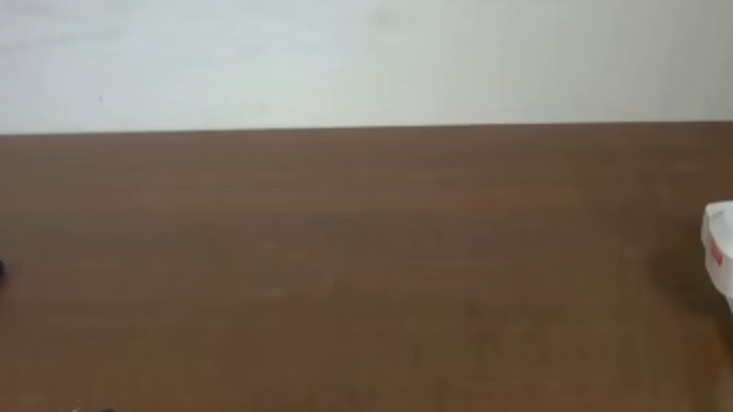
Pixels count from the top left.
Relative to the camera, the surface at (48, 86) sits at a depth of sixty-eight centimetres.
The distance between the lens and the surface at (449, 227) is forty-eight centimetres.
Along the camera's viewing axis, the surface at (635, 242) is forty-three centimetres out.
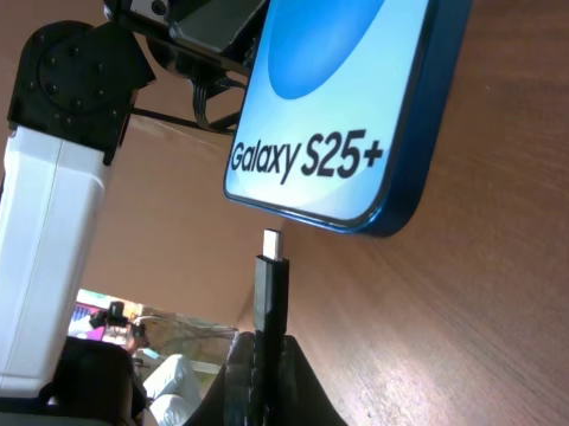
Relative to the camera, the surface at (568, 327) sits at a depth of thirty-one centimetres.
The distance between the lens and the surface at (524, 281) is thirty-six centimetres.
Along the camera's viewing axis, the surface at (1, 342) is twenty-four centimetres out.
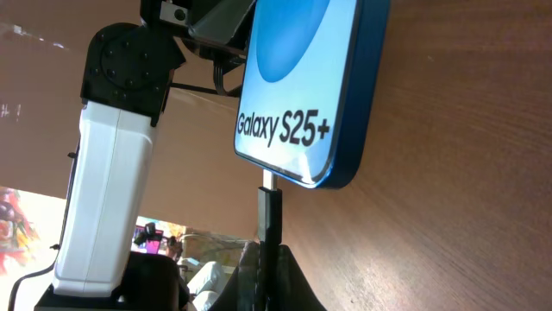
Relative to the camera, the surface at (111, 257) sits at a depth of twenty-six centimetres.
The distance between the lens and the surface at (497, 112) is thirty-four centimetres.
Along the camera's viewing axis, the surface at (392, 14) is fifty-nine centimetres out.
